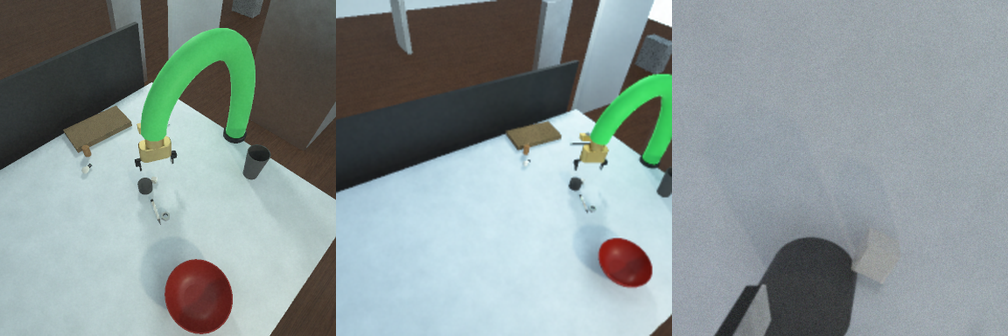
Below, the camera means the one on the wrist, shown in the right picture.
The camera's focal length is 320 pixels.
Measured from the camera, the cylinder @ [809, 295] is 15.1 cm away.
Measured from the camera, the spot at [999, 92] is 14.0 cm away.
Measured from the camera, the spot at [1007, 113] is 14.2 cm away.
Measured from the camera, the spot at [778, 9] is 14.5 cm away.
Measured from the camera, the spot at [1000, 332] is 18.0 cm away.
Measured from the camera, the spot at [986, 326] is 18.0 cm away.
